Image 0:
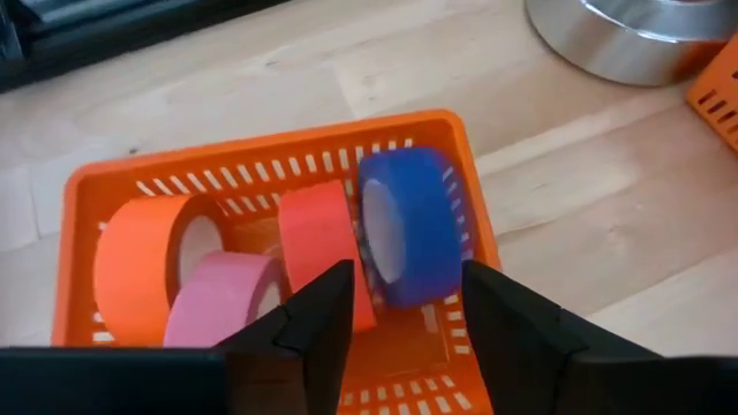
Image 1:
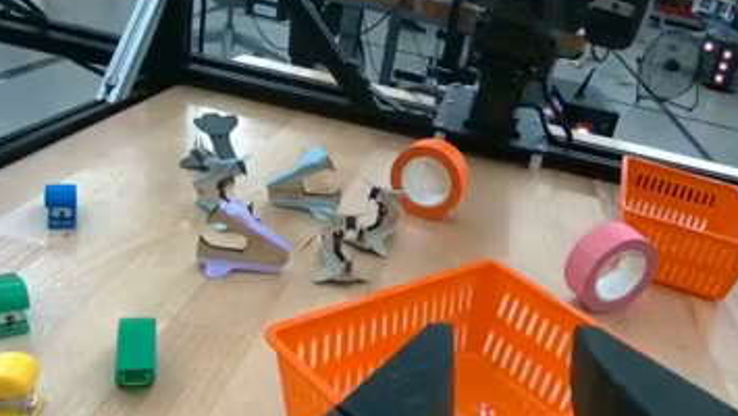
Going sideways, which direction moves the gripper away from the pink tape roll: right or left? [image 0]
right

